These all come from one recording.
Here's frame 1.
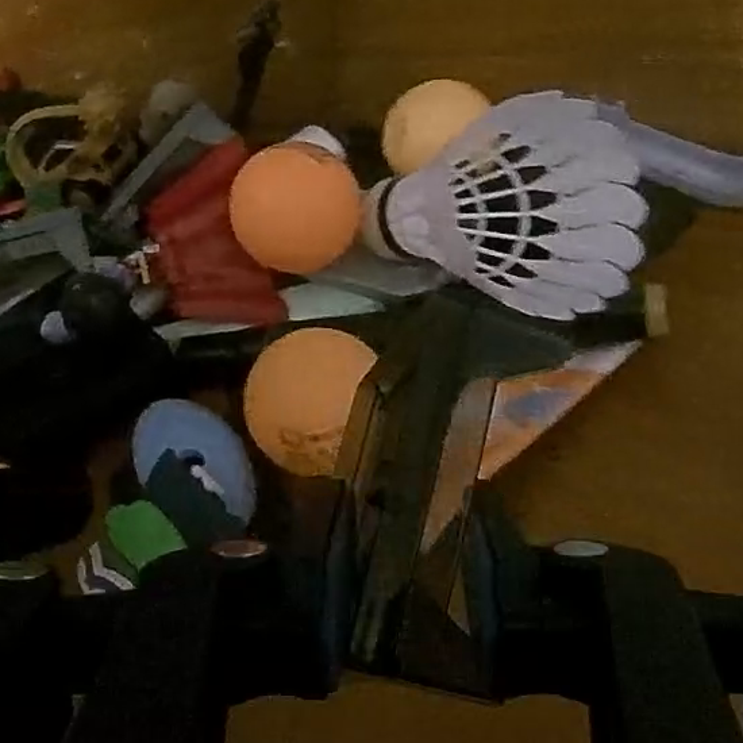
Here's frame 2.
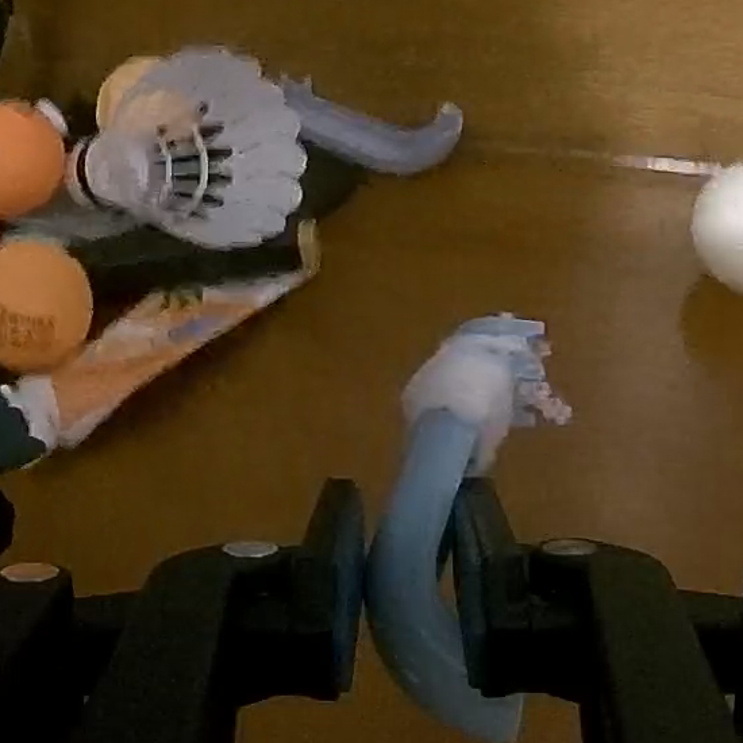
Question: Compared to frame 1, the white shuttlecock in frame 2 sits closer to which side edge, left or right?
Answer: Left.

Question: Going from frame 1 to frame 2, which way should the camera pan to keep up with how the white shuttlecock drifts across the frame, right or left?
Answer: Left.

